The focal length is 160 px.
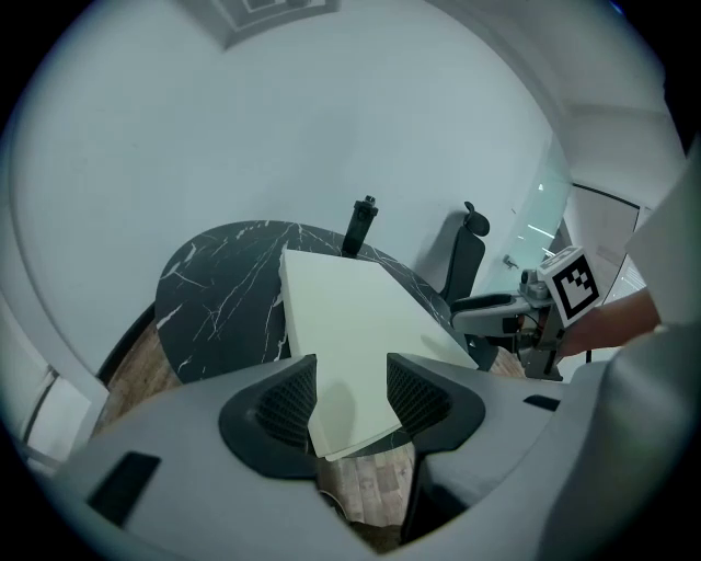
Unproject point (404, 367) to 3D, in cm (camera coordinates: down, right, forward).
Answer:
(4.7, 2.7, 7.5)

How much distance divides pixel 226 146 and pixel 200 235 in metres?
0.750

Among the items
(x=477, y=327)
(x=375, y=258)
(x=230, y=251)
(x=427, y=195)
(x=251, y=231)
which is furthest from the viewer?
(x=427, y=195)

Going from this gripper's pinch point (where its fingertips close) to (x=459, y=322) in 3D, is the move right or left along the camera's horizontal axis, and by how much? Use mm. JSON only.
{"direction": "right", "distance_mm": 126}

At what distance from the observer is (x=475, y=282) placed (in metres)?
1.402

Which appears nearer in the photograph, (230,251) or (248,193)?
(230,251)

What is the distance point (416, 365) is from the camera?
7.3 cm

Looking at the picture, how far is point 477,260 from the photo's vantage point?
1.031 m

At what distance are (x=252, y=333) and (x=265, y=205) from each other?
894mm

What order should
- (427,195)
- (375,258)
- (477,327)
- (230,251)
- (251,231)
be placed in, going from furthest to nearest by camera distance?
(427,195) > (375,258) > (251,231) > (230,251) > (477,327)

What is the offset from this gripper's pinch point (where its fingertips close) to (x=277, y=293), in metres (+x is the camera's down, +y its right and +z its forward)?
(-0.019, -0.151, 0.194)

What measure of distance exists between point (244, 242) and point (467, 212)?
1375 millimetres

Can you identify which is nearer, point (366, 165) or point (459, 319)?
point (459, 319)

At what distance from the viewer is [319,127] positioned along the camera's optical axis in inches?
27.82

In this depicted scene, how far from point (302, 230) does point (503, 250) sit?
70.47 inches

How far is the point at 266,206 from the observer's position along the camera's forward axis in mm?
868

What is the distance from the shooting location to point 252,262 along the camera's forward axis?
13.85 inches

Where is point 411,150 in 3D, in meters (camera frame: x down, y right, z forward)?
(-0.740, 0.353, 0.814)

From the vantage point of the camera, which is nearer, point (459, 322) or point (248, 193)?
point (459, 322)

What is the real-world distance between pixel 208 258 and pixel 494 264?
202.3 centimetres

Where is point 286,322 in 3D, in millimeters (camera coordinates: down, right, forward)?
(70, -96, 228)

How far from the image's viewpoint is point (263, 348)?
0.200 m

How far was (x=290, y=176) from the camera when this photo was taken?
81.5 cm

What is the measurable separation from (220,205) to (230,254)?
2.585 ft

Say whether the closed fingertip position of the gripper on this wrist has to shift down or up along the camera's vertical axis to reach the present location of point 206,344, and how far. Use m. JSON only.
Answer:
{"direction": "down", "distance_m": 0.038}

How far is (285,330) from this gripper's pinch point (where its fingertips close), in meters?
0.173

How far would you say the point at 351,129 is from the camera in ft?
2.398
